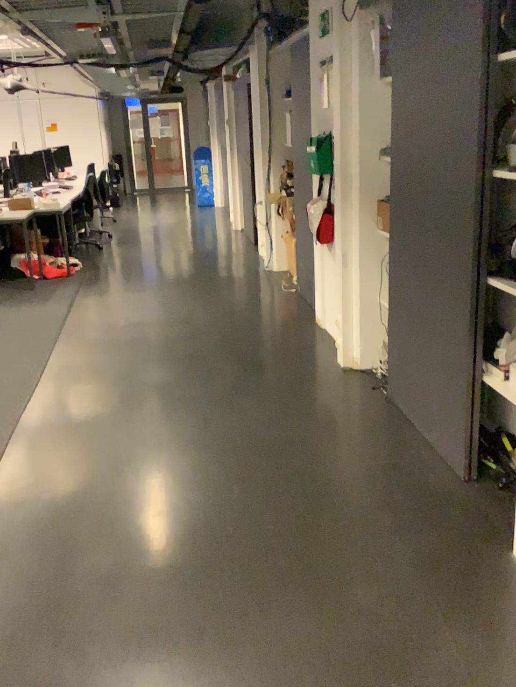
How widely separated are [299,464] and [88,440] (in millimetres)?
1092

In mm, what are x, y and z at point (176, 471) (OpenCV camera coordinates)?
(-367, 579, 3331)

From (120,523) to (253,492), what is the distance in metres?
0.57

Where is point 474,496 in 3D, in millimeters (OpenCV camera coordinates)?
(871, 618, 3022)

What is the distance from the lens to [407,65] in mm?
3358

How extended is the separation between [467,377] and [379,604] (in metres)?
1.04

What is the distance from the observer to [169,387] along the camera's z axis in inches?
171

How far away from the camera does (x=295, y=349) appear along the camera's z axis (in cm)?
487

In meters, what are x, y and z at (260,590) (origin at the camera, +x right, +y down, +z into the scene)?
(0.01, 0.82, 2.46)

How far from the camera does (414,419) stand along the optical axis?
3.68 meters

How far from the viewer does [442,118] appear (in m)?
3.02

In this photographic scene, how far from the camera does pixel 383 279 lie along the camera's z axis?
4.14 m

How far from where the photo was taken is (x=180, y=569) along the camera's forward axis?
8.51 feet

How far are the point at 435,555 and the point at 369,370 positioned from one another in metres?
1.86

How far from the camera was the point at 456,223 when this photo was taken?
2953 mm

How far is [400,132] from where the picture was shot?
3518mm

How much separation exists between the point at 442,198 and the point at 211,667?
2016 mm
